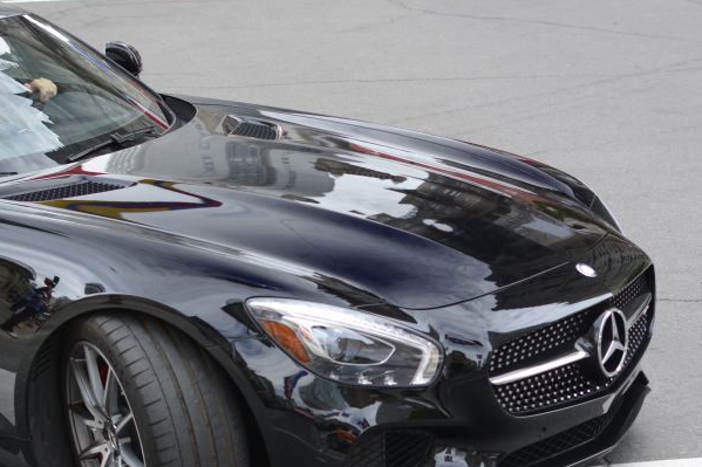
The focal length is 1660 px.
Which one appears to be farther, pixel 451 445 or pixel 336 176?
pixel 336 176

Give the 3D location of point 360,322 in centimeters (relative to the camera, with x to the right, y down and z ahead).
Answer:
(2, 23, 424)

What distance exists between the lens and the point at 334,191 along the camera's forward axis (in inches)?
197

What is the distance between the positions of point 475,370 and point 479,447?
215 millimetres

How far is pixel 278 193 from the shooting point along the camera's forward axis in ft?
16.1

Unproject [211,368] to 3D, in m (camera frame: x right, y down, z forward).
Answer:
(-0.36, 0.35, 4.27)

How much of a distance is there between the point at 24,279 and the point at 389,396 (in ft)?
3.58

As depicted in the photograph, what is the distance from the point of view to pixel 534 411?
175 inches

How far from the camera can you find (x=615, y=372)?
469cm

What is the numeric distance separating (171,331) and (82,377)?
36cm

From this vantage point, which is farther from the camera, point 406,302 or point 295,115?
point 295,115

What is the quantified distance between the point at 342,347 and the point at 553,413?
65 cm

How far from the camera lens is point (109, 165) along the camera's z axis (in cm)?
519

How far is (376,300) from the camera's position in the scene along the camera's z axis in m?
4.32

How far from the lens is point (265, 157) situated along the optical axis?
5354mm

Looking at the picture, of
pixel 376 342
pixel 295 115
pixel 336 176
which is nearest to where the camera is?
pixel 376 342

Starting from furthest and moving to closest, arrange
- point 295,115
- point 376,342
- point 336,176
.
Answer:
1. point 295,115
2. point 336,176
3. point 376,342

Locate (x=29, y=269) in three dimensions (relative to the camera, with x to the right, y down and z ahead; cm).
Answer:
(-88, 10, 453)

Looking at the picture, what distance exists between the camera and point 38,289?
4.50 metres

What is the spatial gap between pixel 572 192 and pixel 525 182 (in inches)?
8.2

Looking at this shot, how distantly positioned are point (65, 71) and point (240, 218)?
4.80ft

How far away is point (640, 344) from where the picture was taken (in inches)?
195
